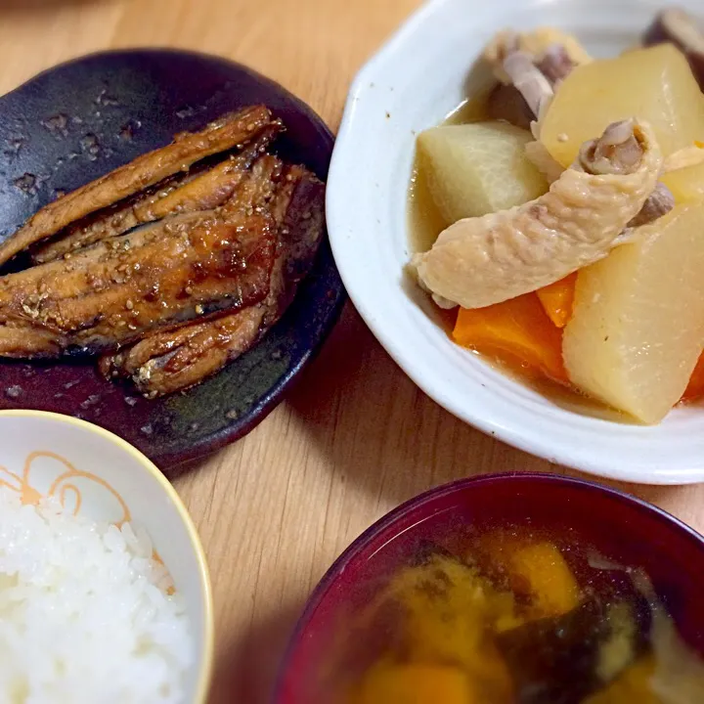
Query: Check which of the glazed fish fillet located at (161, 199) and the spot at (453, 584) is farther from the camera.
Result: The glazed fish fillet located at (161, 199)
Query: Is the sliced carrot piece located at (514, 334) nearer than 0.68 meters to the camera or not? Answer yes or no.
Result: Yes
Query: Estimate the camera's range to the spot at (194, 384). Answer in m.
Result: About 0.343 meters
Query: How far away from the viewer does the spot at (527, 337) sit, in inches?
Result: About 13.2 inches
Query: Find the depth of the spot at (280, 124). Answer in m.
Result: About 0.378 meters
